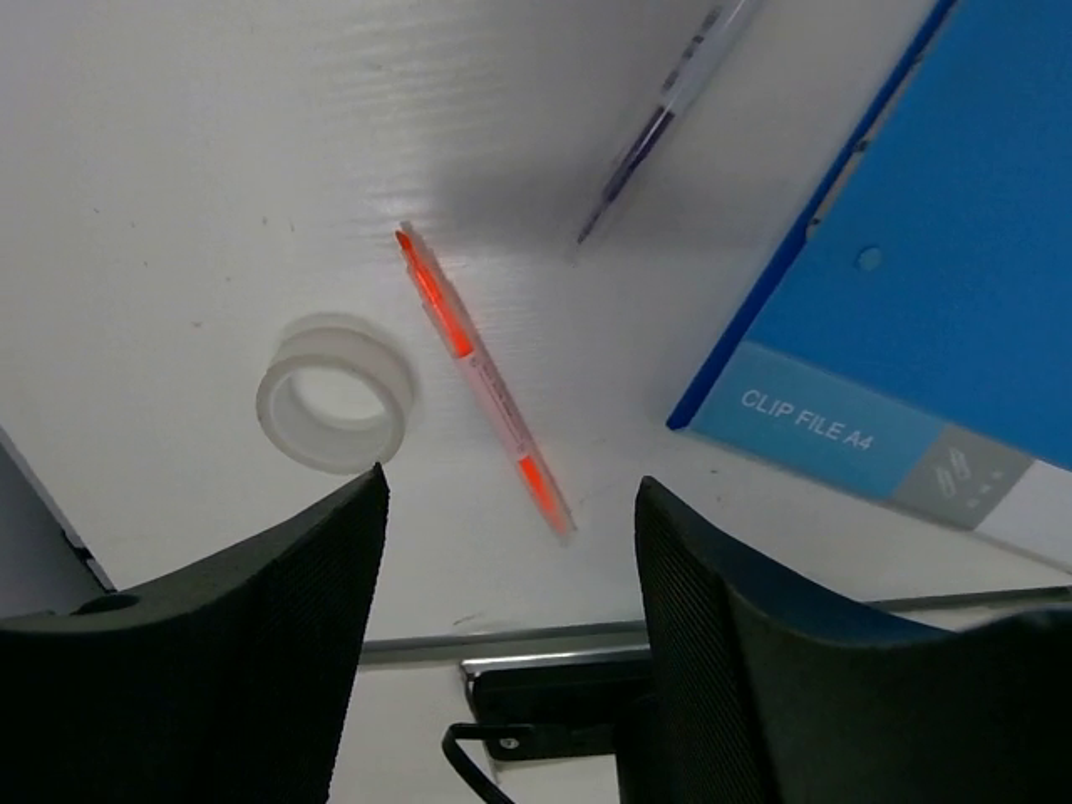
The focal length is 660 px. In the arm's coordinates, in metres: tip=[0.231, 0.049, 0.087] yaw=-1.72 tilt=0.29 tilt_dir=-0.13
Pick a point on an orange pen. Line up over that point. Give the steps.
Orange pen: pixel (478, 377)
Going straight down, the gripper lands at: (520, 316)
Offset right in the picture: about -0.016 m
Offset up in the picture: about -0.024 m
Picture right, in the arm's axes = (cos(yaw), sin(yaw)) = (cos(-1.72), sin(-1.72)) = (-0.149, -0.989)
Picture up, in the arm's axes = (-sin(yaw), cos(yaw)) = (0.989, -0.149)
Move = offset right * picture right + offset up * picture up = -0.016 * (-0.149, -0.989) + (-0.024) * (0.989, -0.149) = (-0.021, 0.019) m
New position = tip + move = (0.231, 0.049) + (-0.021, 0.019) = (0.210, 0.068) m
Distance to move = sqrt((-0.021)^2 + 0.019^2) = 0.028 m
Lined up before moving (within 0.02 m)? 0.028 >= 0.02, so no
